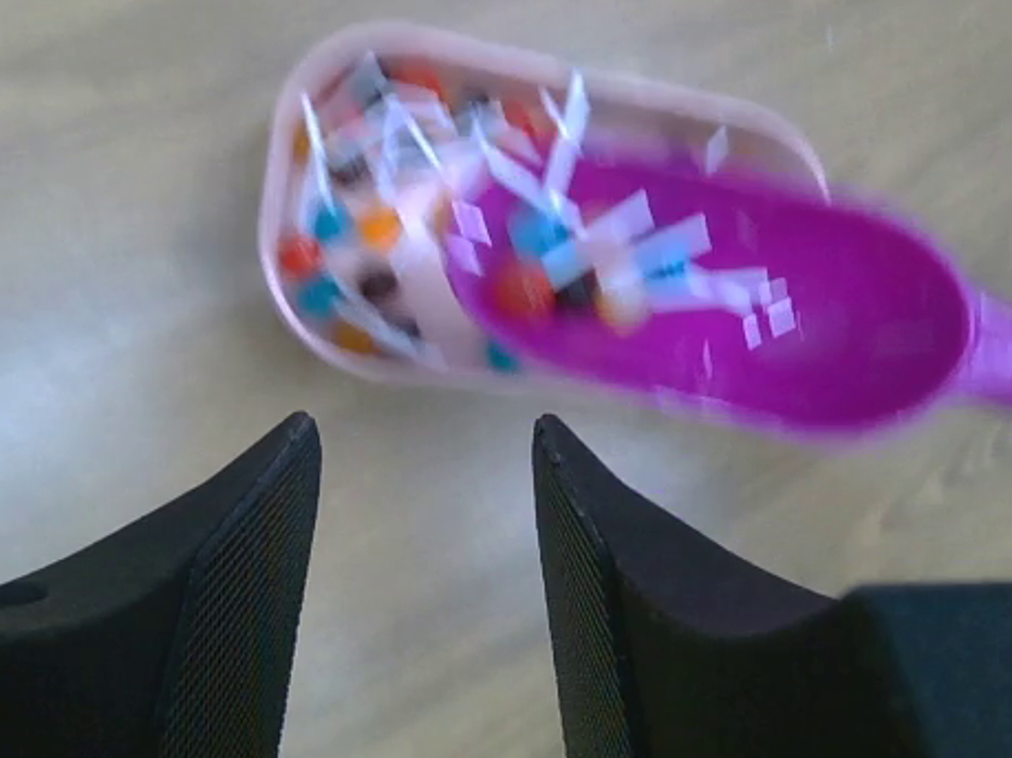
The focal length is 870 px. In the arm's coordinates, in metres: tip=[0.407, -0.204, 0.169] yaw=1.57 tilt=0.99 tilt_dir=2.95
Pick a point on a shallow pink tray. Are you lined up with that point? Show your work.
Shallow pink tray: pixel (640, 120)
Spot straight below the gripper: (318, 418)
Gap right in the image ≈ 0.117 m
Gap up in the image ≈ 0.110 m
Image right, in the arm's axes = (cos(yaw), sin(yaw)) = (cos(1.57), sin(1.57)) = (0.001, 1.000)
Image up, in the arm's axes = (-sin(yaw), cos(yaw)) = (-1.000, 0.001)
Move = gap right × image right + gap up × image up = 0.117 × (0.001, 1.000) + 0.110 × (-1.000, 0.001) = (-0.110, 0.117) m
Target = tip + move = (0.407, -0.204) + (-0.110, 0.117) = (0.297, -0.087) m
Distance to move = √((-0.110)² + 0.117²) = 0.161 m
Lined up (within 0.02 m)? 0.161 ≥ 0.02, so no
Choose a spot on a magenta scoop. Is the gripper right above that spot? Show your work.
Magenta scoop: pixel (744, 300)
Spot straight below the gripper: (318, 418)
Gap right in the image ≈ 0.094 m
Gap up in the image ≈ 0.030 m
Image right, in the arm's axes = (cos(yaw), sin(yaw)) = (cos(1.57), sin(1.57)) = (0.001, 1.000)
Image up, in the arm's axes = (-sin(yaw), cos(yaw)) = (-1.000, 0.001)
Move = gap right × image right + gap up × image up = 0.094 × (0.001, 1.000) + 0.030 × (-1.000, 0.001) = (-0.030, 0.094) m
Target = tip + move = (0.407, -0.204) + (-0.030, 0.094) = (0.377, -0.110) m
Distance to move = √((-0.030)² + 0.094²) = 0.099 m
Lined up (within 0.02 m)? 0.099 ≥ 0.02, so no
